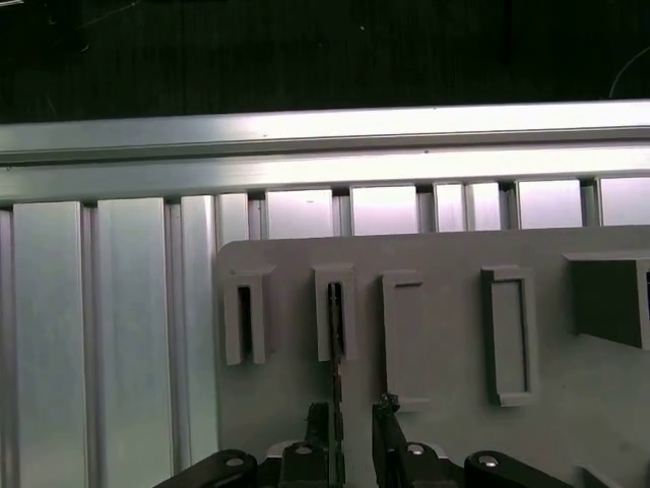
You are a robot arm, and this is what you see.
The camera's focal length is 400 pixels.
If you stretched a string from point 209,372 straight to the grey holder at 568,406, how long would it be? Use a full sentence. A straight line from point 209,372 to the grey holder at 568,406 would be 16.5 cm long.
Does the camera see point 564,394 from a shorter distance than point 126,83? yes
For point 427,21 and point 209,372, whose distance to the camera is larger? Use a full sentence. Of point 427,21 and point 209,372, the camera is farther from point 427,21.
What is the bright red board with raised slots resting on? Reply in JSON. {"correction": "the board with raised slots is grey, not bright red", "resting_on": "a silver, grooved metal surface"}
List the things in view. Gripper, grey slotted board, grooved metal surface, dark background
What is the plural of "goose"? The plural of "goose" is "geese".
Work out how far the grey holder at 568,406 is from the camera's viewpoint. Use a full sentence. The grey holder at 568,406 is at a depth of 18.2 cm.
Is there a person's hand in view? No, there isn't.
